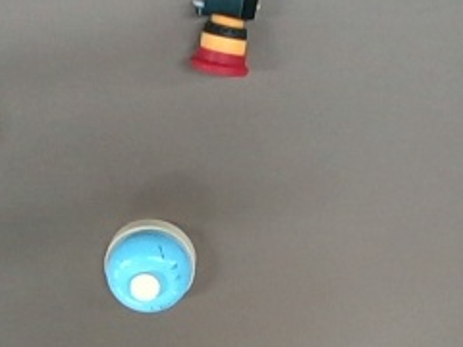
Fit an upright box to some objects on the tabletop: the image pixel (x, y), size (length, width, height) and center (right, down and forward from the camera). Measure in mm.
- light blue round bottle: [149, 265], [60, 52, 41], [-55, 63, 522] mm

